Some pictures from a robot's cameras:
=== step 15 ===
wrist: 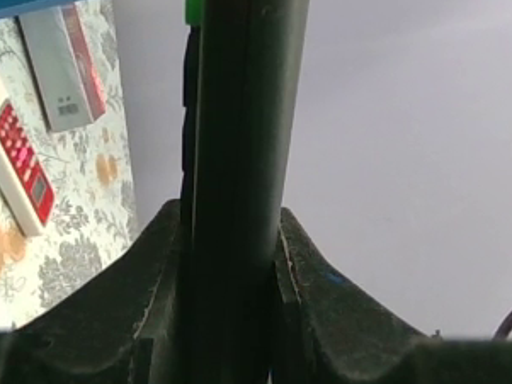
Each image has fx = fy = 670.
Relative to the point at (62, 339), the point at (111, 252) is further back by 0.646 meters.
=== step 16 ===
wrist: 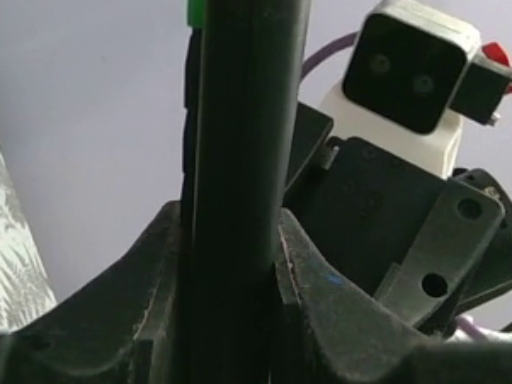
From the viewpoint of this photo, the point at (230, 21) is 0.081 meters away.
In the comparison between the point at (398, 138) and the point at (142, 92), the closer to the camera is the point at (398, 138).
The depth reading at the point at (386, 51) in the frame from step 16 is 0.254 meters.
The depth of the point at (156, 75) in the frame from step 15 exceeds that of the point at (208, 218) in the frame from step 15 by 0.834 meters.
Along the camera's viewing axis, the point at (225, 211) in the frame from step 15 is 0.093 meters out.
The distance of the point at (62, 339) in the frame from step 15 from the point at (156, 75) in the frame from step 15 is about 0.878 meters.
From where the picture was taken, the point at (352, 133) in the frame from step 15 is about 0.871 meters away.
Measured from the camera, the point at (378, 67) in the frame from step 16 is 0.258 meters away.
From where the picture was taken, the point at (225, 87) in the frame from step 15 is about 0.082 meters away.
